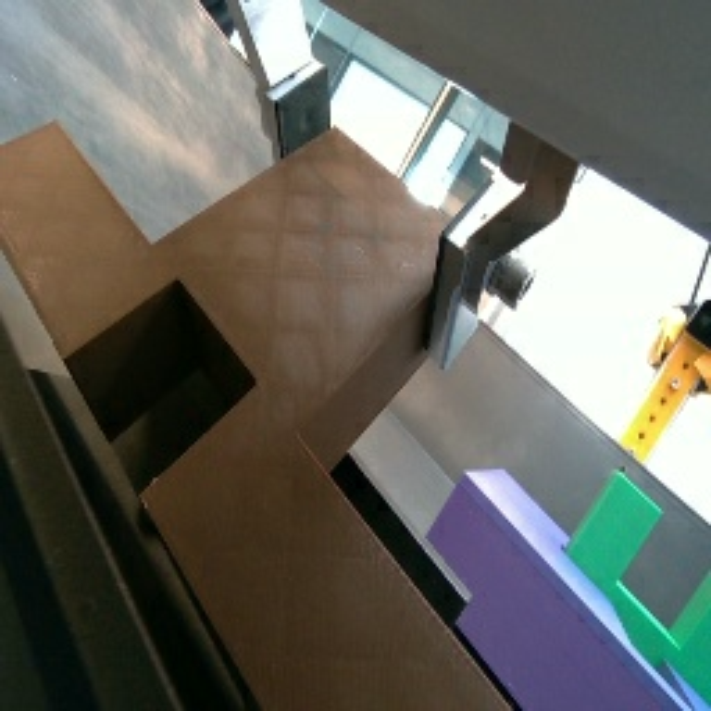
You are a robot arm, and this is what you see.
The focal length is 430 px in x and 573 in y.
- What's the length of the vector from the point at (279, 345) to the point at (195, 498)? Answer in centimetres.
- Roughly 4.6 centimetres.
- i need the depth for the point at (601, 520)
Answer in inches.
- About 11.4 inches.
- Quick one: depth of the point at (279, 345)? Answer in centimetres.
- I'd estimate 14.8 centimetres.
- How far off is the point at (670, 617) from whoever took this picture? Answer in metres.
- Looks like 0.430 metres.
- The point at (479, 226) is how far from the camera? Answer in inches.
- I'd say 5.6 inches.
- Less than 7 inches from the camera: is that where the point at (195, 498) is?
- yep
